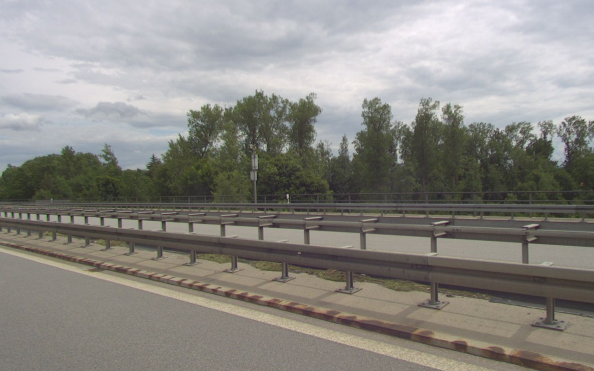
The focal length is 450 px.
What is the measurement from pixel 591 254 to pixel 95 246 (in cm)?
1147

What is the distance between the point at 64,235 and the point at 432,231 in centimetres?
1282

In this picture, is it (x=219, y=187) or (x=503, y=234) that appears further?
(x=219, y=187)

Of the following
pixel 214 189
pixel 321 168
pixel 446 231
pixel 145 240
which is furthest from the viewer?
pixel 321 168

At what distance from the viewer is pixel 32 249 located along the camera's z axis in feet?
43.3

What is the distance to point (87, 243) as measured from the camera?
1294 cm

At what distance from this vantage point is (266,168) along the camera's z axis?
239 ft

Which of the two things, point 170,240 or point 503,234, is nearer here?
point 503,234

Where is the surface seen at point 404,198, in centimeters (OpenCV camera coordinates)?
(563, 67, 2307)

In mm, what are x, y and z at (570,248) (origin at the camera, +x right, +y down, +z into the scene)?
(5127, 1135, 8049)

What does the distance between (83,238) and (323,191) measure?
60.6 m

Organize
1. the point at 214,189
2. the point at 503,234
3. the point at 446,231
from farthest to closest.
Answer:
the point at 214,189, the point at 446,231, the point at 503,234

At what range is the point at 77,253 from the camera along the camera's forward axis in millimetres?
11474

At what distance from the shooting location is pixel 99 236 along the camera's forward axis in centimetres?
1127

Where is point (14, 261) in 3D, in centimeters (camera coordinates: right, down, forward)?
(-663, 174, 1100)

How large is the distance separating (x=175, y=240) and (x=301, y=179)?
63.6 meters

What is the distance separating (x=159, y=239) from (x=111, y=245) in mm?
3558

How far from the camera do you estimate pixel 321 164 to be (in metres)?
79.6

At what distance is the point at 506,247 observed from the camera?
888 centimetres

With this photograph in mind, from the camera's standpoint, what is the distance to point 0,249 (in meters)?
14.1

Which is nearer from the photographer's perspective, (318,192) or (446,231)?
(446,231)

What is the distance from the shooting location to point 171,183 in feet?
243

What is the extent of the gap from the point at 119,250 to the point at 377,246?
6392 mm
